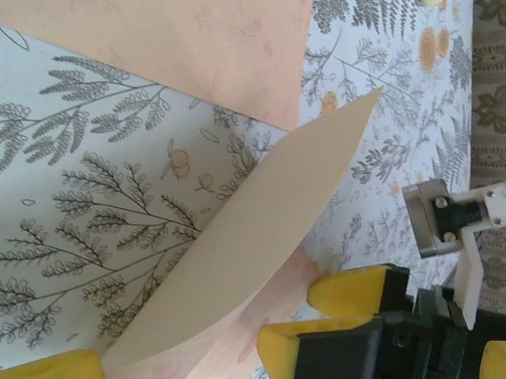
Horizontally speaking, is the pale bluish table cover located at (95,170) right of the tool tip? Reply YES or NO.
NO
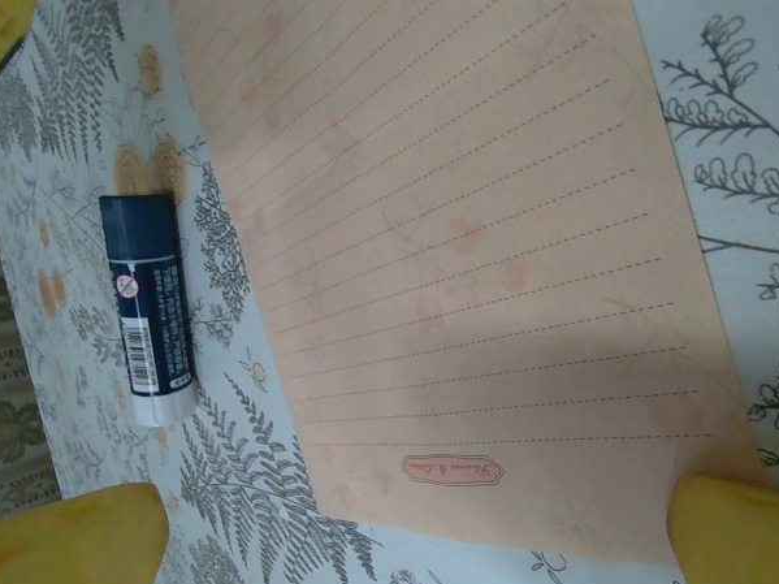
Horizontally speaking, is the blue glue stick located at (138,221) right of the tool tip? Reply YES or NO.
NO
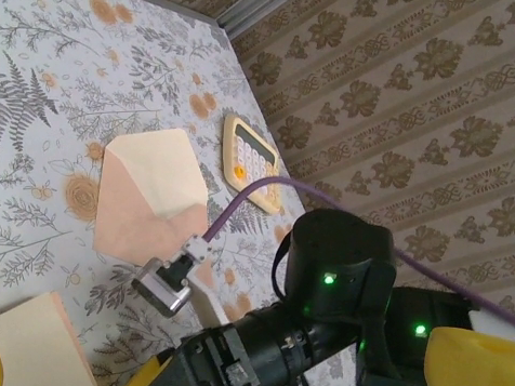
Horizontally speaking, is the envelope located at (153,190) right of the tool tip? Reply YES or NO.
NO
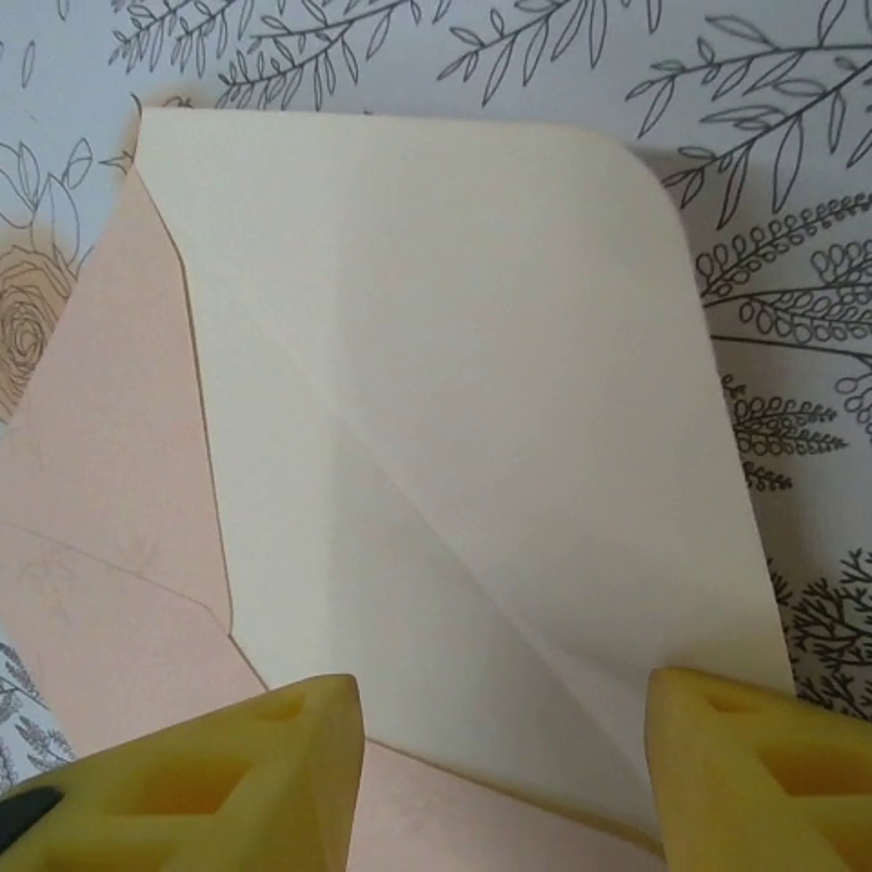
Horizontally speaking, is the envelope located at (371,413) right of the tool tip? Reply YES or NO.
NO
